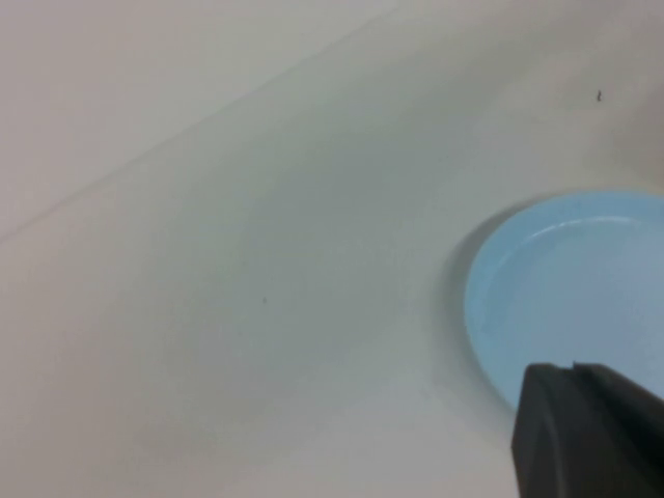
**Depth-wise, which is further back, the point at column 202, row 213 or the point at column 116, row 445? Format: JSON**
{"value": "point at column 202, row 213"}

**how far is it the point at column 604, row 350 to the point at column 116, row 445
Report lengths in mm. No need to be exact. Format: JSON**
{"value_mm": 296}

**What's the spatial distance between the point at column 438, row 257 and the point at column 202, row 213? Report lengths in mm. No need to be exact. Format: JSON**
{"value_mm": 189}

